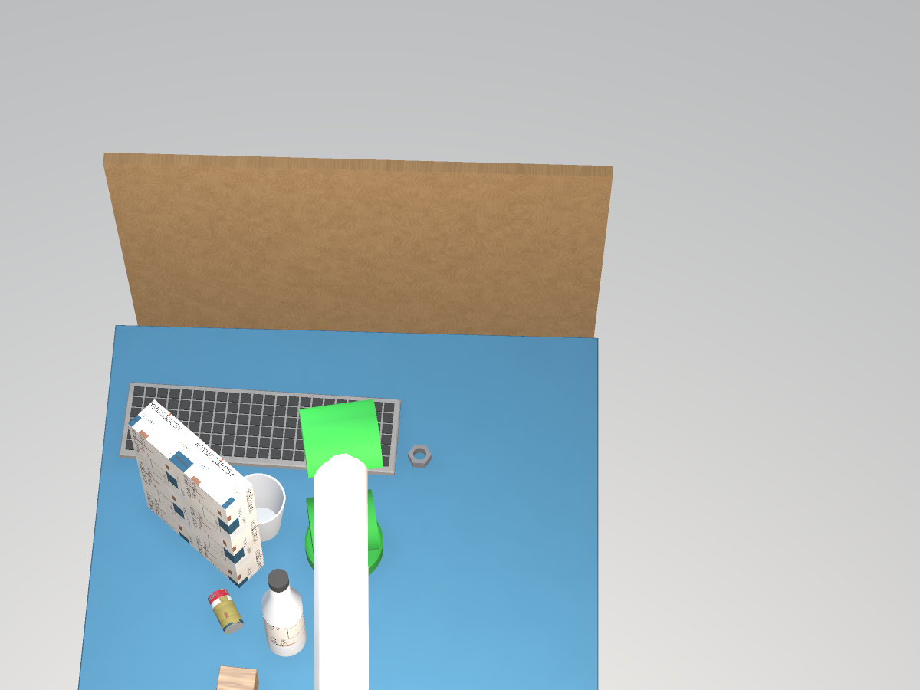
(1) Measure how far the nut @ (419, 450) and the box @ (197, 493) are from each other. Give it in metres. Tell me briefly.
Solution: approx 0.45 metres
(2) Work out how far the bottle @ (283, 616) is from the battery @ (225, 611). Give it in metres. Tell me briefly.
Solution: Close to 0.16 metres.
(3) How far does the camera sit from the nut @ (419, 450)? Give it in metres. Tell me briefly.
Solution: Maybe 3.97 metres.
(4) How much is the distance from the spot at pixel (388, 455) to the spot at pixel (321, 372)? Give it in metres. Tell me briefly.
Solution: approx 0.19 metres
